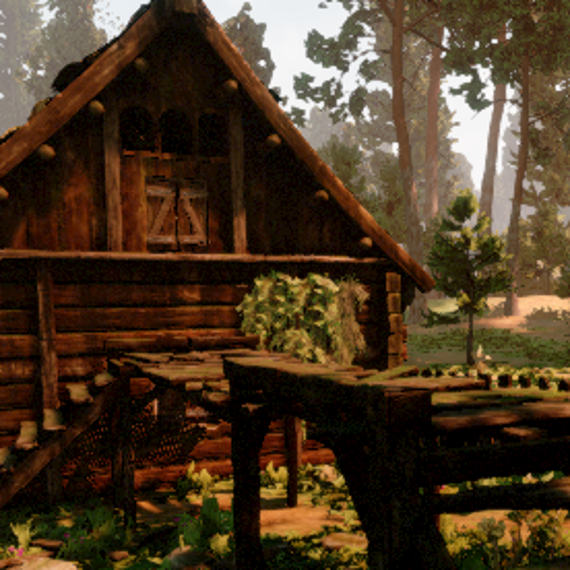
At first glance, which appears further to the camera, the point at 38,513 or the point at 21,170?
the point at 21,170

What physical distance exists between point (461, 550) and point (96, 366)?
6.71 m

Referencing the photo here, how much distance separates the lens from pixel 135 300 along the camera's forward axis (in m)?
10.4

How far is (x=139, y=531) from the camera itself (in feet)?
25.9

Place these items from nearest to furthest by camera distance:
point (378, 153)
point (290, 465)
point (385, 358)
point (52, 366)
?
point (290, 465) → point (52, 366) → point (385, 358) → point (378, 153)

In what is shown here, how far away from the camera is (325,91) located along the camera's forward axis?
42.3 m

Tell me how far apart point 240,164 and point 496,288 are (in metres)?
14.2

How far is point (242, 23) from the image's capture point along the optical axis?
2228 inches

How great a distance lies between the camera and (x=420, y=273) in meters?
12.3

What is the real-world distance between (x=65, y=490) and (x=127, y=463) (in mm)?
2651

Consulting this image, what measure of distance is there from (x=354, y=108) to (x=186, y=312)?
104 feet

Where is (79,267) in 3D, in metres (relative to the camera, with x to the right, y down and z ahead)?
(-3.09, -0.21, 10.07)

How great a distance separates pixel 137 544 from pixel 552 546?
402 centimetres

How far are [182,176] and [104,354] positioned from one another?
126 inches

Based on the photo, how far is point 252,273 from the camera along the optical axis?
11.2m

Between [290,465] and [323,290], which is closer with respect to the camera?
[290,465]

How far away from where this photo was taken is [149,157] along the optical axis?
11.0 m

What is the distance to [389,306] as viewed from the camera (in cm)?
1195

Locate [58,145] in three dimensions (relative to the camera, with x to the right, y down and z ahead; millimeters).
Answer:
(-3429, -2046, 10406)

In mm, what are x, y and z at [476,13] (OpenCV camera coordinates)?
(9546, -13299, 34835)

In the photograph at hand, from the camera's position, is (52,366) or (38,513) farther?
(52,366)

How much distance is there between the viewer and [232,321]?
1101cm

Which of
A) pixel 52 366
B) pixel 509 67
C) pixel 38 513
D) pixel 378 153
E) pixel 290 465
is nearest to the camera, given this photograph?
pixel 290 465
